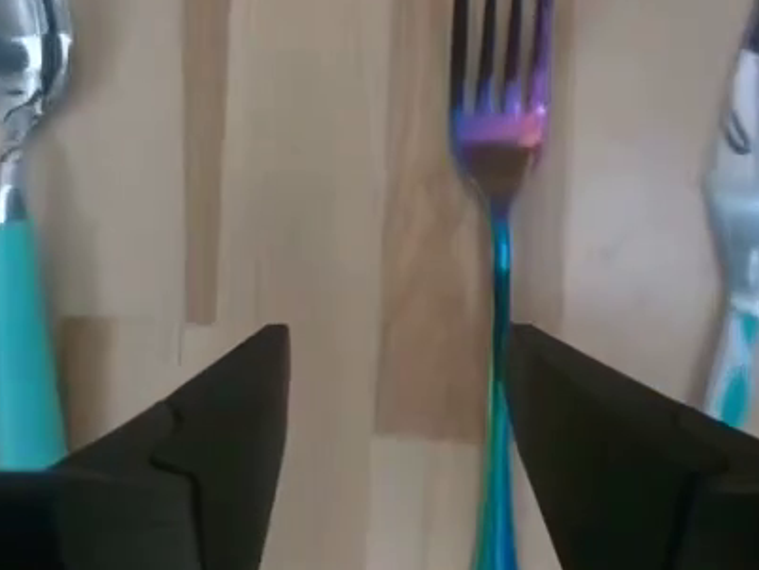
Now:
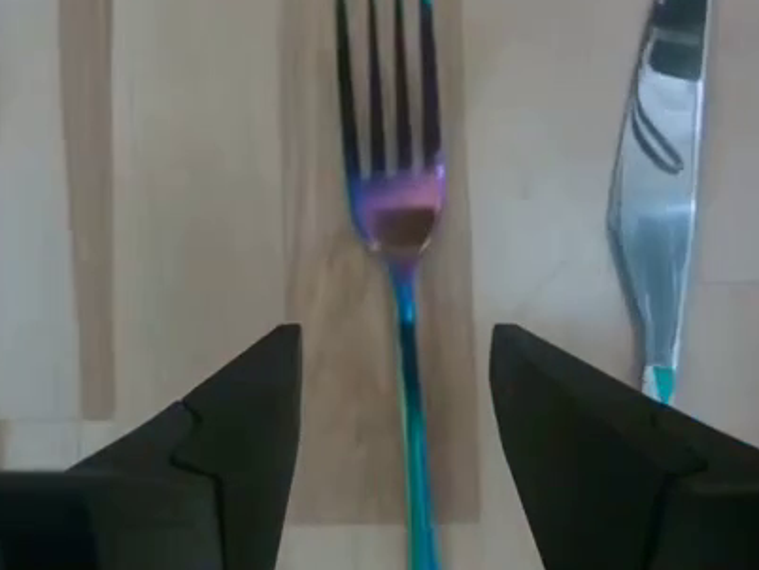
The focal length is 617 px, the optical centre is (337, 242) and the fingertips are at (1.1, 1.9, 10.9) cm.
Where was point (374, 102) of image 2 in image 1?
[486, 40]
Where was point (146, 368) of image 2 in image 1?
[246, 280]
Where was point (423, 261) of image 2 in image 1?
[520, 196]
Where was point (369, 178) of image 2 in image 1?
[471, 113]
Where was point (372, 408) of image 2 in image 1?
[459, 336]
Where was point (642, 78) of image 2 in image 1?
[742, 56]
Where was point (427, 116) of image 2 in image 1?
[535, 58]
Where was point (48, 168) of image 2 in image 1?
[166, 86]
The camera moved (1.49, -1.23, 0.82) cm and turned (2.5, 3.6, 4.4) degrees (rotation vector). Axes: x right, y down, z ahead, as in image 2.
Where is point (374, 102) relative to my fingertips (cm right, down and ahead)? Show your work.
Match in image 1: (486, 40)
Lens distortion: small
Corrected for the turn = (486, 40) rotated by (-2.5, -3.6, -4.4) degrees = (429, 63)
Parallax in x = 429 − 374 = 55 px
Pixels from centre = 429 − 337 = 92 px
Depth = (focal length × move right − pixels from centre × move ahead) ÷ parallax = (617 × 1.49 − 92 × 0.82) ÷ 55 = (919.33 − 75.44) ÷ 55 = 843.89 ÷ 55 = 15.3 cm
Right of the camera = (x − centre x) × depth ÷ focal length = (374 − 337) × 15.3 ÷ 617 = 0.9 cm
Down from the camera = (y − centre y) × depth ÷ focal length = (102 − 242) × 15.3 ÷ 617 = -3.5 cm
Offset = (right, down, depth) − fingertips = (0.9, -3.5, 15.3) − (1.1, 1.9, 10.9) = (-0.2, -5.4, 4.4) cm
If I closed now, would that point be between the fingertips? no
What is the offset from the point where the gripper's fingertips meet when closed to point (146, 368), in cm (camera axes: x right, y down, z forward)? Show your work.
Match in image 1: (246, 280)
Lens distortion: small
Corrected for the turn = (246, 280) rotated by (-2.5, -3.6, -4.4) degrees = (210, 316)
Parallax in x = 210 − 146 = 64 px
Pixels from centre = 210 − 337 = -127 px
Depth = (focal length × move right − pixels from centre × move ahead) ÷ parallax = (617 × 1.49 − (-127) × 0.82) ÷ 64 = (919.33 − (-104.14)) ÷ 64 = 1023.47 ÷ 64 = 16.0 cm
Right of the camera = (x − centre x) × depth ÷ focal length = (146 − 337) × 16.0 ÷ 617 = -5.0 cm
Down from the camera = (y − centre y) × depth ÷ focal length = (368 − 242) × 16.0 ÷ 617 = 3.3 cm
Offset = (right, down, depth) − fingertips = (-5.0, 3.3, 16.0) − (1.1, 1.9, 10.9) = (-6.1, 1.4, 5.1) cm
If I closed now, would that point be between the fingertips? no
